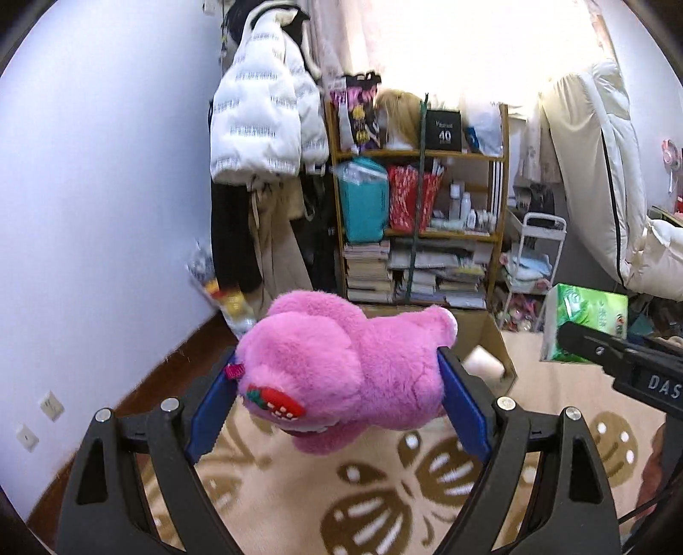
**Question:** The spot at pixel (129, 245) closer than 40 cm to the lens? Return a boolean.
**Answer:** False

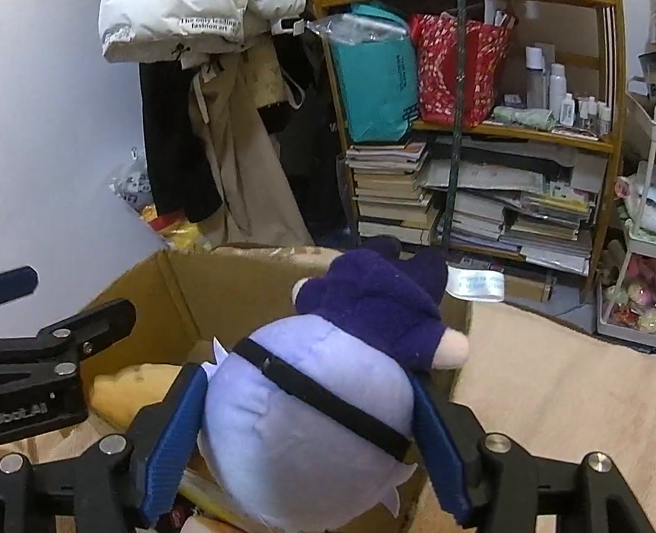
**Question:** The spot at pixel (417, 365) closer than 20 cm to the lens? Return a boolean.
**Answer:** True

